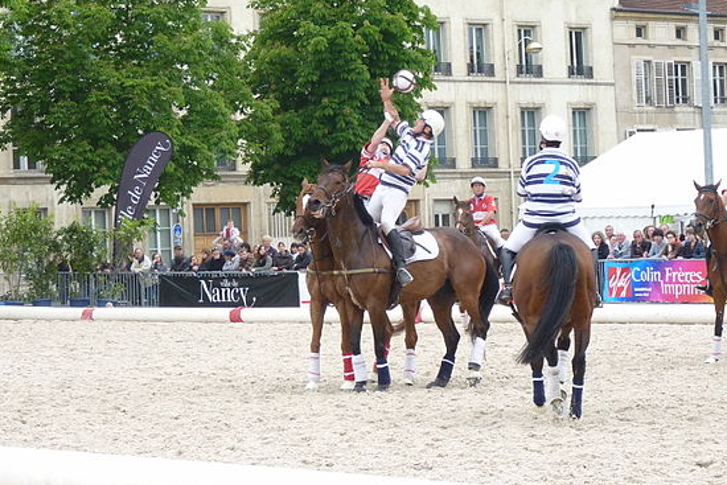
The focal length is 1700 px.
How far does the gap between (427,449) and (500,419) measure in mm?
2114

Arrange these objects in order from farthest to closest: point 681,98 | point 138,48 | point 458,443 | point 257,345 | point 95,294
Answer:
1. point 681,98
2. point 138,48
3. point 95,294
4. point 257,345
5. point 458,443

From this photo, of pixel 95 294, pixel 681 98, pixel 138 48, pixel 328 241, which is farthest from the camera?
pixel 681 98

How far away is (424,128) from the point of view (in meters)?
16.9

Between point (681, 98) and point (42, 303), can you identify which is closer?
point (42, 303)

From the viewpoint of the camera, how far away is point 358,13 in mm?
55055

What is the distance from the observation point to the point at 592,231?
4342cm

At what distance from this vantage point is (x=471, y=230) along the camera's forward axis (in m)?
22.3

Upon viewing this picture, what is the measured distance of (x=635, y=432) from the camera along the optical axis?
517 inches

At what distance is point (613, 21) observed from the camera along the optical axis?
249 ft

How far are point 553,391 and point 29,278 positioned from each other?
2572 cm

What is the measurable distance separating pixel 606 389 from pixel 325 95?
38.7 metres

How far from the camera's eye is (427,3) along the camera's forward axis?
70.2 meters

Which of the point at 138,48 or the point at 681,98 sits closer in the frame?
the point at 138,48

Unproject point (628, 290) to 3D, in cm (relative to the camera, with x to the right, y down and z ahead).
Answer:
(519, 93, 3332)

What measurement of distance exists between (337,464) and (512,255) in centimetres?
343

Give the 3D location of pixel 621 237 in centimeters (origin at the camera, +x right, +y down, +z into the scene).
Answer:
(589, -12, 3879)

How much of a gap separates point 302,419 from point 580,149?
6172cm

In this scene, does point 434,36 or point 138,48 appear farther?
point 434,36

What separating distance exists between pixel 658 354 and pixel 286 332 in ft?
26.3

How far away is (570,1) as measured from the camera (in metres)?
74.4

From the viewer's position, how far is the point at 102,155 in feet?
161

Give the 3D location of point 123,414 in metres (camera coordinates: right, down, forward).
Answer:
(-2.21, 1.58, 15.74)
